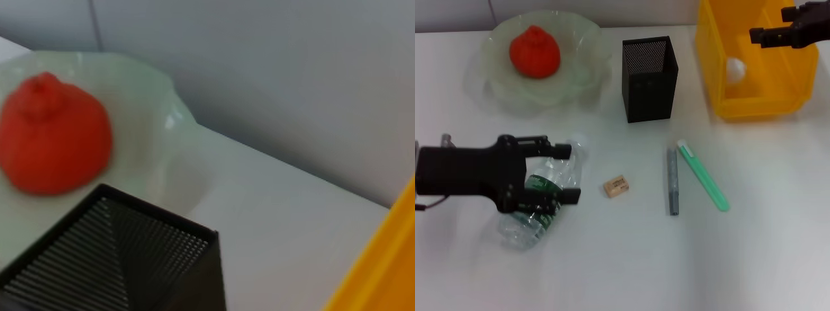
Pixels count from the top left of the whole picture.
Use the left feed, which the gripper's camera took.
Not the length, the width: how wide is the orange @ (53, 132)? [cm] -> approximately 8.2 cm
Guess how far the fruit plate @ (155, 96) is from the lens. [cm] -> approximately 53.1 cm
